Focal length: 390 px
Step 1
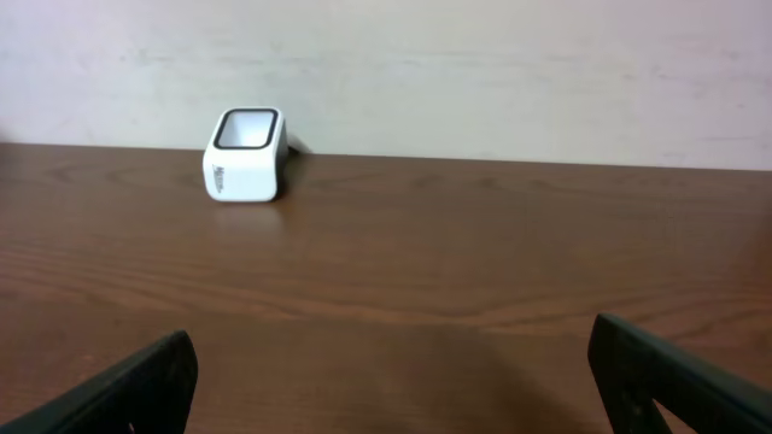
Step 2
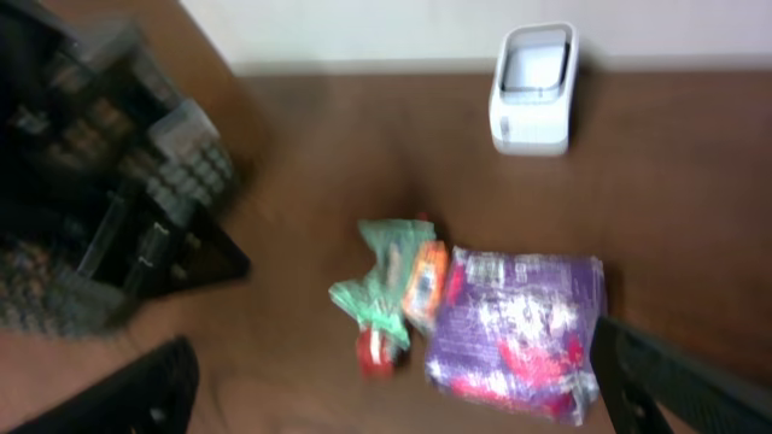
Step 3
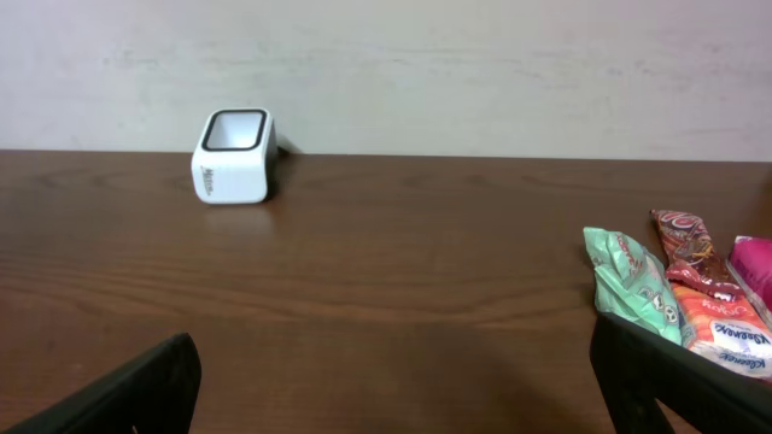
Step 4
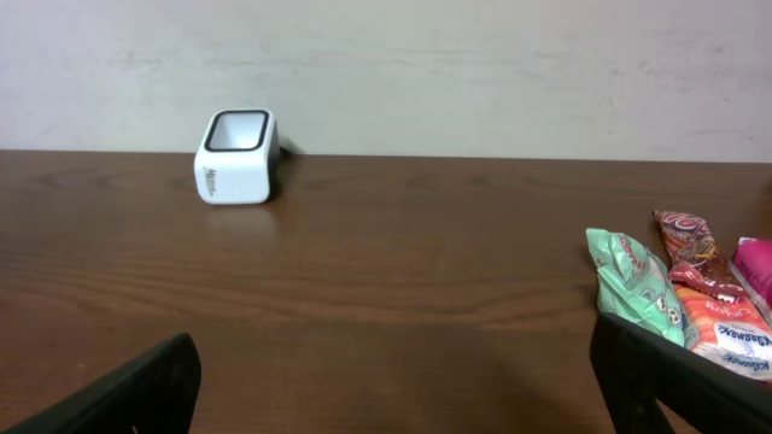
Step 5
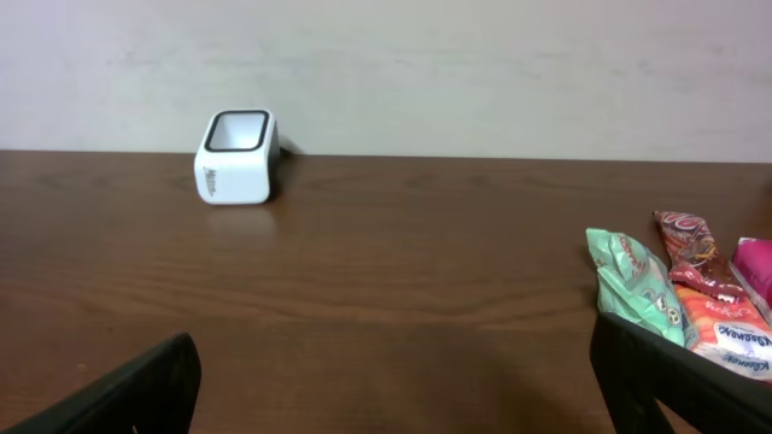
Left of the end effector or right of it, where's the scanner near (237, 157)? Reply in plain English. Left for the scanner near (237, 157).
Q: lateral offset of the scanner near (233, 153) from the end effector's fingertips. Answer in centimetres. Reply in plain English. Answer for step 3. Something like 17.6 cm to the left.
